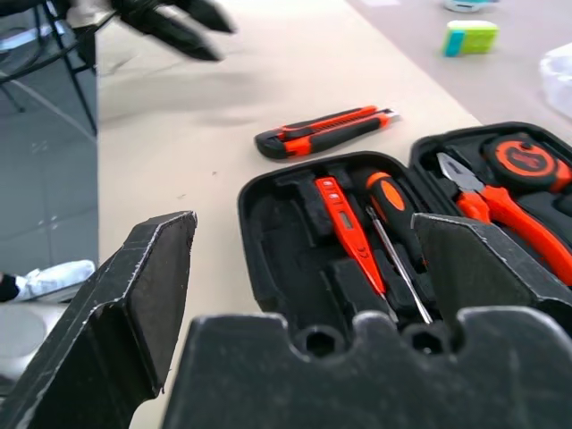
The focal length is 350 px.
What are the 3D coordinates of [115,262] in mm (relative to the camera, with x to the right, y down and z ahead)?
(-31, 10, 66)

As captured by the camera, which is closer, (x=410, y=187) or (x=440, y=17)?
(x=410, y=187)

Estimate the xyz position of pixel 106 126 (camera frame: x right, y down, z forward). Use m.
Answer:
(-0.182, -0.087, 0.370)

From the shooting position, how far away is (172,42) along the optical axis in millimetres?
357

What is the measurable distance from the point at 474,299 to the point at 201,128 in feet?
1.089

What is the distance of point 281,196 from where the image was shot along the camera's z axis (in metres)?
0.286

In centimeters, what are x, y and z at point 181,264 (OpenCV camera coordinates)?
(-2.5, 1.3, 9.0)

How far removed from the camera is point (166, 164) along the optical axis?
0.332 m

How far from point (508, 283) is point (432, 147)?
0.272 m

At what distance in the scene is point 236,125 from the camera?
36.7 centimetres

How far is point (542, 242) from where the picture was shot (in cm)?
24.3

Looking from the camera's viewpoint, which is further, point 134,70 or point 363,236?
point 134,70

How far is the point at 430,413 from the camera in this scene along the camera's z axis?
39mm

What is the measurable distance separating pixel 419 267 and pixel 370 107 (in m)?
0.195

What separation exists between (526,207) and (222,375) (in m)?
0.293

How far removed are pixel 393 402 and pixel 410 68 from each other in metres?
0.478

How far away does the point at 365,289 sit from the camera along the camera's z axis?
224 mm

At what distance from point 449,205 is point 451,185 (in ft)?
0.087

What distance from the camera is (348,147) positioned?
348 millimetres

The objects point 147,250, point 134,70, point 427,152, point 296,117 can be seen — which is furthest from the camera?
point 134,70

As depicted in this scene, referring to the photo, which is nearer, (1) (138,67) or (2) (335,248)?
(2) (335,248)

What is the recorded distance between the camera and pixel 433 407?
0.128 feet

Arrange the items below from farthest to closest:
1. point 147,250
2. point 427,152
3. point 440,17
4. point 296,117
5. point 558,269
point 440,17
point 296,117
point 427,152
point 558,269
point 147,250
